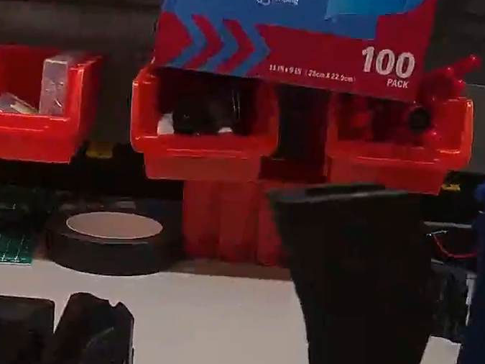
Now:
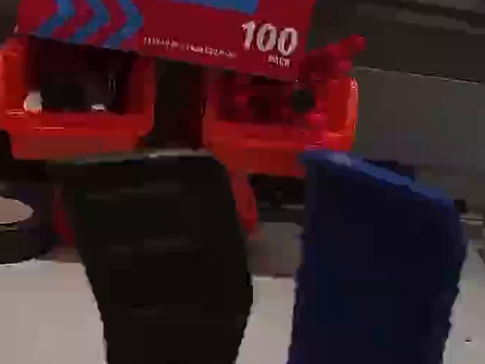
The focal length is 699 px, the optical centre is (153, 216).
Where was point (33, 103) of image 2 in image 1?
[165, 127]
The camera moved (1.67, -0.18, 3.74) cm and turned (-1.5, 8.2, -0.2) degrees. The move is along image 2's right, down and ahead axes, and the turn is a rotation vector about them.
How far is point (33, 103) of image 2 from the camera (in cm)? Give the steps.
In image 1: (165, 127)
Lens distortion: small
Without the rotation = (165, 127) rotated by (1.5, -8.2, 0.2) degrees = (65, 107)
Parallax in x = 65 − 33 = 32 px
Pixels from centre = 65 − 153 = -88 px
Depth = (focal length × move right − pixels from centre × move ahead) ÷ parallax = (699 × 1.67 − (-88) × 3.74) ÷ 32 = (1167.33 − (-329.12)) ÷ 32 = 1496.45 ÷ 32 = 46.8 cm
